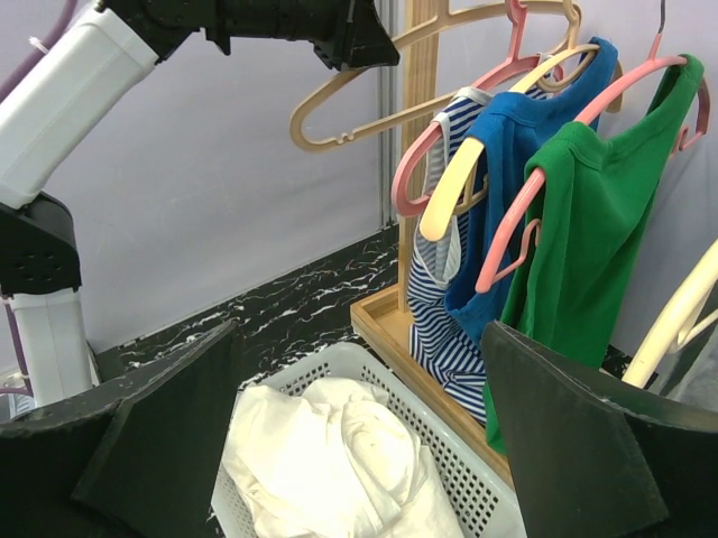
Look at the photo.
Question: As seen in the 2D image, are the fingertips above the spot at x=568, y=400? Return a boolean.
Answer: true

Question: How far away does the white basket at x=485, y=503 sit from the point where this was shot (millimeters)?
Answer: approximately 492 millimeters

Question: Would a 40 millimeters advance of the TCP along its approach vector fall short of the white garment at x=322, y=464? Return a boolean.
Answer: true

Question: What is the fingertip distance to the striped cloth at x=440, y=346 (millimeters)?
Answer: approximately 442 millimeters

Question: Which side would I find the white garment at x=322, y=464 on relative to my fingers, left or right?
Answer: left

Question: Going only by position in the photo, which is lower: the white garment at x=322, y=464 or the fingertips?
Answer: the white garment at x=322, y=464

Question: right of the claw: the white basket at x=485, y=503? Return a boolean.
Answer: true

